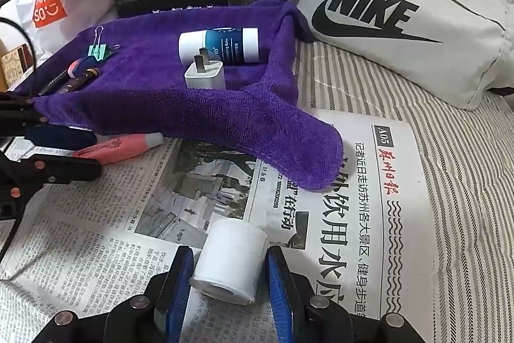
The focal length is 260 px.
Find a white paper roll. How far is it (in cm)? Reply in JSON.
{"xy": [229, 264], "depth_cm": 10.0}
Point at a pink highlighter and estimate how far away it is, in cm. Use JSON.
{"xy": [120, 148], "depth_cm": 17.0}
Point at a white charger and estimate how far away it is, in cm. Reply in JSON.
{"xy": [203, 73], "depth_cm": 17.5}
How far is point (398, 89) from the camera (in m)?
0.204
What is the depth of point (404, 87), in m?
0.206
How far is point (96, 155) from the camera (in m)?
0.167
